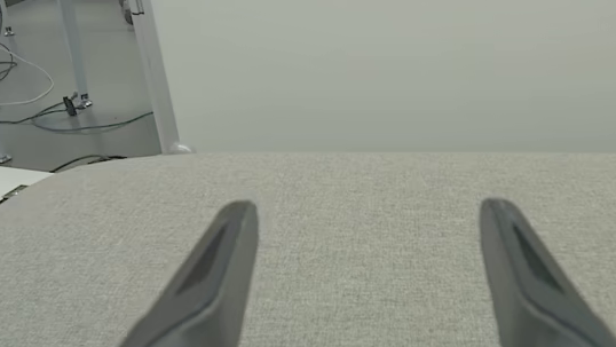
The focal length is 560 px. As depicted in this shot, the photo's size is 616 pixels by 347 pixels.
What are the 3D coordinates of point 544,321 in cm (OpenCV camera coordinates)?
(3.3, 2.1, 7.5)

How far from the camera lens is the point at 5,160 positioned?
55.35 inches

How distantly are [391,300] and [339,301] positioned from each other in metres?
0.028

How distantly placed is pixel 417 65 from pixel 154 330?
2.058 feet

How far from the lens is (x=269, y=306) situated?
0.306 metres

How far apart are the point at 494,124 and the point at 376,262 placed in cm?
41.8

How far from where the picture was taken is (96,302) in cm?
32.8

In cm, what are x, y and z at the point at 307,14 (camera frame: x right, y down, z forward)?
(0.0, -18.9, 66.2)

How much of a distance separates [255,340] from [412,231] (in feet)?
0.406

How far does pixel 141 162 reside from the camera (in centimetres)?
52.0

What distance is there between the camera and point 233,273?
3.42 inches

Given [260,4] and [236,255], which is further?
[260,4]

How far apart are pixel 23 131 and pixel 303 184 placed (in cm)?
139.6

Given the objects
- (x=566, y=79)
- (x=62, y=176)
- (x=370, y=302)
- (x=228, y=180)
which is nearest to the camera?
(x=370, y=302)

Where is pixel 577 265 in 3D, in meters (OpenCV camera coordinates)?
(0.154, 0.052, 0.307)

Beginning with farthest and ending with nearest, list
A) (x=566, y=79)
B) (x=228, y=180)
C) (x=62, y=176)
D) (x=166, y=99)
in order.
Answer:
(x=166, y=99) > (x=566, y=79) > (x=62, y=176) > (x=228, y=180)

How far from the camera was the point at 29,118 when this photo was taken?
5.341 feet

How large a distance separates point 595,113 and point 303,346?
0.531 meters

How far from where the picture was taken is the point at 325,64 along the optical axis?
0.689 m

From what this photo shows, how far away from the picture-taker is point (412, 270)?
319 mm

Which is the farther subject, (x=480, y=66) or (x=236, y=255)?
(x=480, y=66)

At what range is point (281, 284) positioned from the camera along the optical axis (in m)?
0.320
